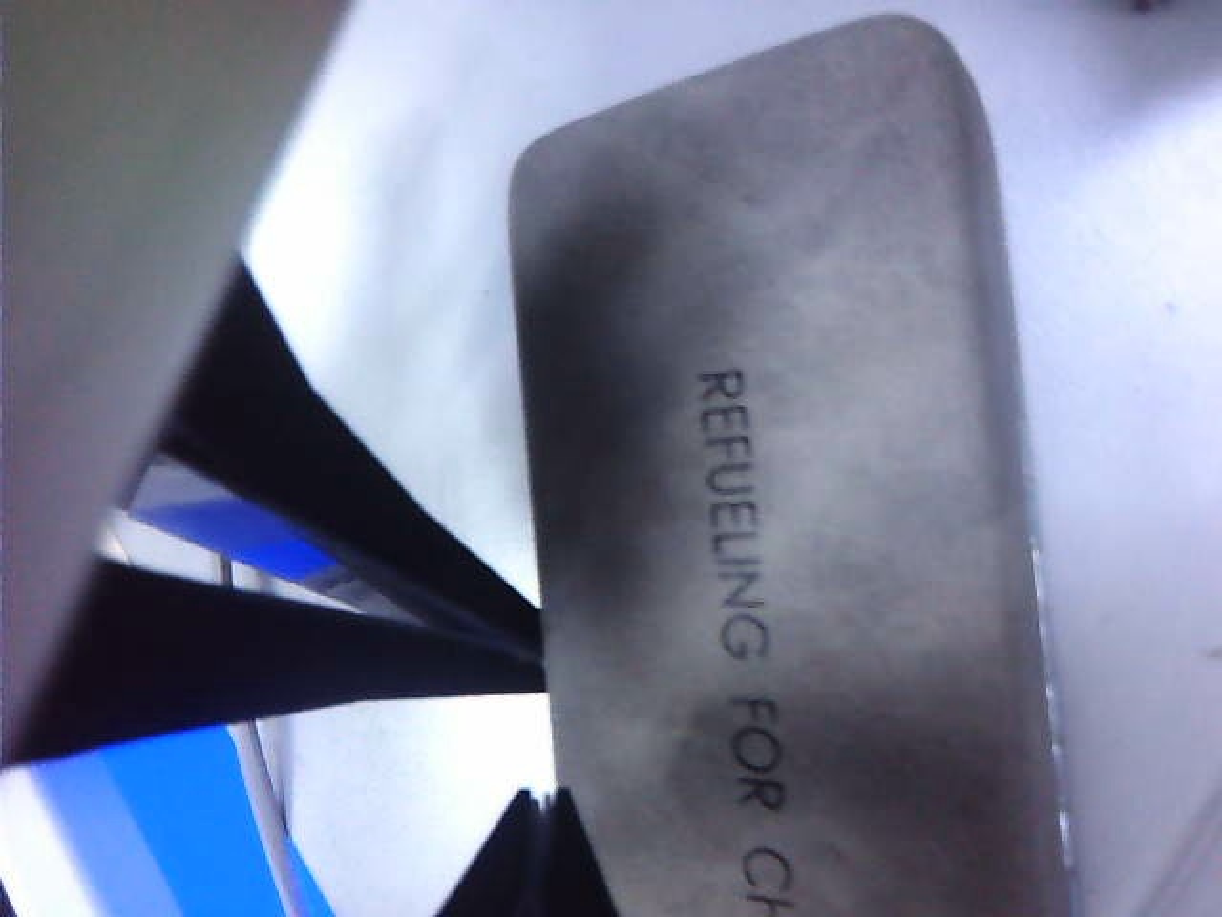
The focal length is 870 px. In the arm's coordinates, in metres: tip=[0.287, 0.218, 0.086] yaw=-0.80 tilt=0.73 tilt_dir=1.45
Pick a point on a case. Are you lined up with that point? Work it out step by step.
Case: at (821, 438)
Going straight down, the gripper lands at: (644, 734)
Error right in the image ≈ 0.024 m
Error up in the image ≈ 0.041 m
Image right, in the arm's axes = (cos(yaw), sin(yaw)) = (cos(-0.80), sin(-0.80)) = (0.697, -0.717)
Image up, in the arm's axes = (-sin(yaw), cos(yaw)) = (0.717, 0.697)
Move = error right × image right + error up × image up = 0.024 × (0.697, -0.717) + 0.041 × (0.717, 0.697) = (0.046, 0.011) m
Goal = tip + move = (0.287, 0.218) + (0.046, 0.011) = (0.333, 0.229) m
Length of the move = √(0.046² + 0.011²) = 0.047 m
Lined up (within 0.02 m)? 0.047 ≥ 0.02, so no
